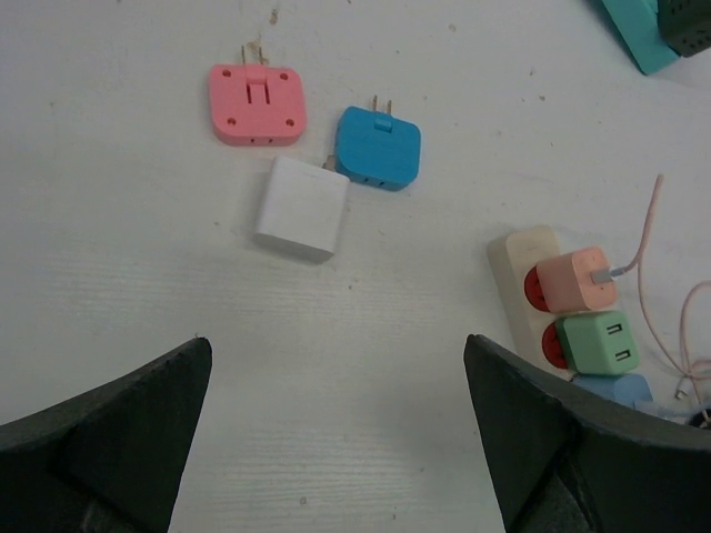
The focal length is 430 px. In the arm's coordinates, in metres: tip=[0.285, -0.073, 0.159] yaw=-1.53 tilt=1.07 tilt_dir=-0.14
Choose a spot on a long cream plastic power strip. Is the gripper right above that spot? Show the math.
Long cream plastic power strip: at (514, 254)
Spot straight below the gripper: (275, 348)
Gap right in the picture ≈ 0.182 m
Gap up in the picture ≈ 0.075 m
Picture right, in the arm's axes = (cos(yaw), sin(yaw)) = (cos(-1.53), sin(-1.53)) = (0.041, -0.999)
Picture up, in the arm's axes = (-sin(yaw), cos(yaw)) = (0.999, 0.041)
Move = gap right · picture right + gap up · picture up = 0.182 · (0.041, -0.999) + 0.075 · (0.999, 0.041) = (0.082, -0.179) m
Goal = tip + move = (0.285, -0.073) + (0.082, -0.179) = (0.367, -0.252) m
Length of the move = √(0.082² + (-0.179)²) = 0.197 m
Lined up (within 0.02 m)? 0.197 ≥ 0.02, so no
